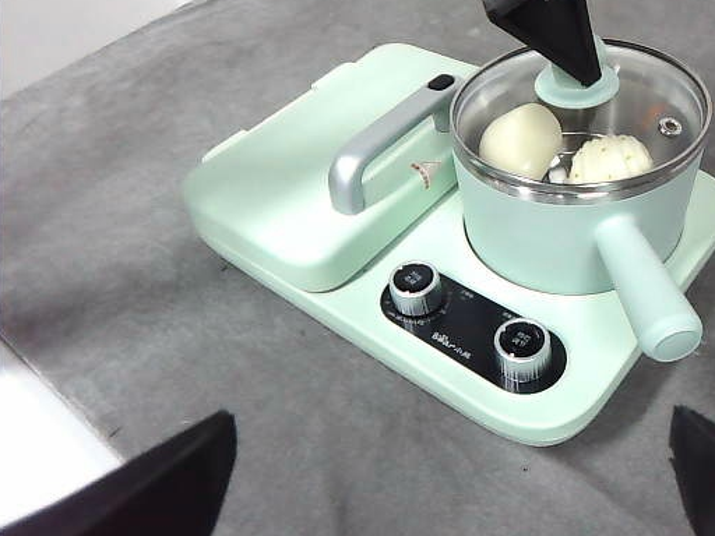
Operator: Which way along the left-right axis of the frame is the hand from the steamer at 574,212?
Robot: Left
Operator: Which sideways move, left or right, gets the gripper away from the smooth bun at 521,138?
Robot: Left
